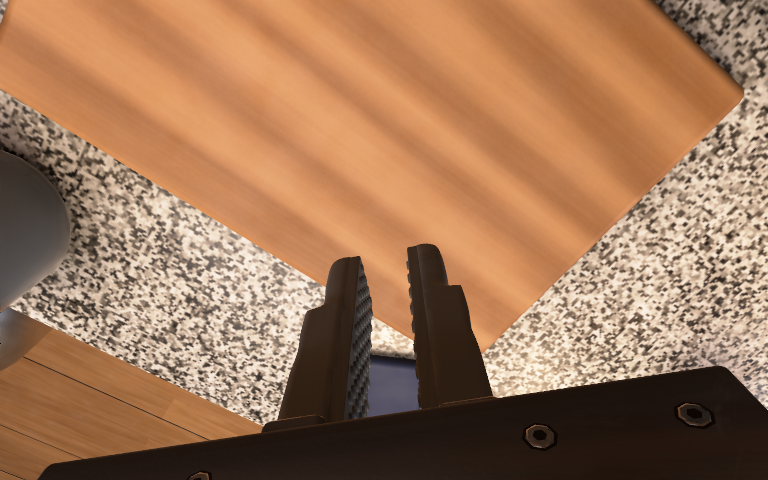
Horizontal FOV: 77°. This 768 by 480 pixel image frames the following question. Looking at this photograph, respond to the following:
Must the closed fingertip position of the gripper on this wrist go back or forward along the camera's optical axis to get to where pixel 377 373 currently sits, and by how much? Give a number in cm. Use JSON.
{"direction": "forward", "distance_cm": 24.2}

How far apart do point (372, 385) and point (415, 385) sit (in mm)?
37

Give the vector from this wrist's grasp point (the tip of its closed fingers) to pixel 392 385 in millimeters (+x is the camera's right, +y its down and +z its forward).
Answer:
(6, 112, 247)

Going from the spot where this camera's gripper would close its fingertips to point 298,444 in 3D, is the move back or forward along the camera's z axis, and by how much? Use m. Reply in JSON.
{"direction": "back", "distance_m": 0.090}

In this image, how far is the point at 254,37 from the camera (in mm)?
290

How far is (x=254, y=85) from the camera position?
0.989 ft

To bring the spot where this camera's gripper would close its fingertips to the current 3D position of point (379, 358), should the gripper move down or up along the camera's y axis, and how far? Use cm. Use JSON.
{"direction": "down", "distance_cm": 8.7}

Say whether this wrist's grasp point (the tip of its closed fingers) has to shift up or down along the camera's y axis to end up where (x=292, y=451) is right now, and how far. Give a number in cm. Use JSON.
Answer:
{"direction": "down", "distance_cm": 2.0}

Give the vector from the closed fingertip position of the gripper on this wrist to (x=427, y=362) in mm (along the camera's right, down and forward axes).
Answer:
(8, 15, -59)

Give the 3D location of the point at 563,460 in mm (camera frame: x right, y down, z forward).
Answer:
(23, 29, 63)

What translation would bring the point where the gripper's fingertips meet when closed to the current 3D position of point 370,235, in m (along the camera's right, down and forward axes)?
(-0.011, -0.016, 0.181)

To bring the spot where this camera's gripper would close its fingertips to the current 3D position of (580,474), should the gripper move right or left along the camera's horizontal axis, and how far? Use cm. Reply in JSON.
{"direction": "right", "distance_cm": 2.3}

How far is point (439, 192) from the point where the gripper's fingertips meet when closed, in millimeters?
176

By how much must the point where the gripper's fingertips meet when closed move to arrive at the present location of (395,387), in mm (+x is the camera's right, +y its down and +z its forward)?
(8, 114, 248)

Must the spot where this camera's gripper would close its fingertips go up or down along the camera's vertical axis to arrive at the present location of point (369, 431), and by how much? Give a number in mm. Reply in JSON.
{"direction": "down", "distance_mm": 17}

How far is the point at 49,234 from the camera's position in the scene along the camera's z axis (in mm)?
334

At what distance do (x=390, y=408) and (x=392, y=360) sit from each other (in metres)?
0.050

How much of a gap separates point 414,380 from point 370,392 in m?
0.040

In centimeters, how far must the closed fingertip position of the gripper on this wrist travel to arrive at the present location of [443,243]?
18.7

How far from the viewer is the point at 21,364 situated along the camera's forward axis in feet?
5.290
